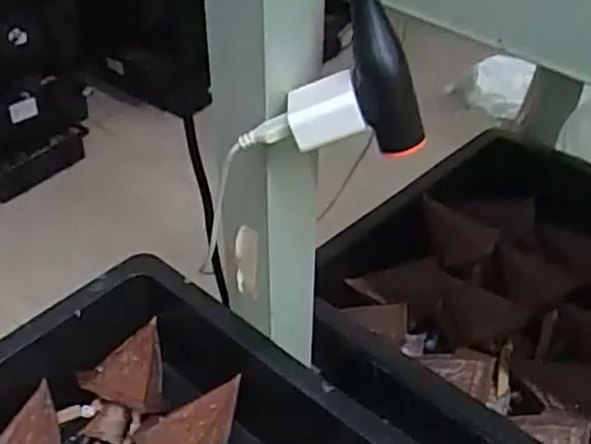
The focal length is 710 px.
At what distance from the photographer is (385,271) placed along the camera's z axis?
57.9 cm

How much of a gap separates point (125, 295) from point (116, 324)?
21 mm

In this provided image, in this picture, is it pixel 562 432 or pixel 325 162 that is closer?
pixel 562 432

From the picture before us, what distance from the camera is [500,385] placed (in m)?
0.51

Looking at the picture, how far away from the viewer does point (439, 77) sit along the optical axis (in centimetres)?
86.0

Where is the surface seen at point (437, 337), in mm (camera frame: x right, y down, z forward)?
(114, 93, 566)

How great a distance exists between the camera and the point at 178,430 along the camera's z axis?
0.44 m

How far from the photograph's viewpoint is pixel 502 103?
0.81 m

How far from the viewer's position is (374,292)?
572 mm

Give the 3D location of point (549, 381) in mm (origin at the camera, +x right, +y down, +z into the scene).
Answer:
(183, 115, 504)

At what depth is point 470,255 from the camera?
59.9 cm

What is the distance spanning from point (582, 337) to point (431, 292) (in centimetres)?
12.7

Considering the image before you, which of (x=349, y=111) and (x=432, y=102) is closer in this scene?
(x=349, y=111)

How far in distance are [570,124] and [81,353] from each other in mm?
481

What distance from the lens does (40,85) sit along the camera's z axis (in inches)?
66.46

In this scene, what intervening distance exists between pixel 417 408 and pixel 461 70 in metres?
0.49

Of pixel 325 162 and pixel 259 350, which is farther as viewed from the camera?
pixel 325 162

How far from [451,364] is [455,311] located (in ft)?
0.21

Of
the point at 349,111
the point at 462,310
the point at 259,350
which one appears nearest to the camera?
the point at 349,111

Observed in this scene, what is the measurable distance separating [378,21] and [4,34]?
1477 millimetres

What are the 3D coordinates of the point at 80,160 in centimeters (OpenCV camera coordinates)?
(-54.5, -15.3, 180.9)

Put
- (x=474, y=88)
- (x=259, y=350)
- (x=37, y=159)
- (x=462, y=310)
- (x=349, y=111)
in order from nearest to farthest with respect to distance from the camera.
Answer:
(x=349, y=111), (x=259, y=350), (x=462, y=310), (x=474, y=88), (x=37, y=159)

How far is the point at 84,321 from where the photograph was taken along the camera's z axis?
46.4 centimetres
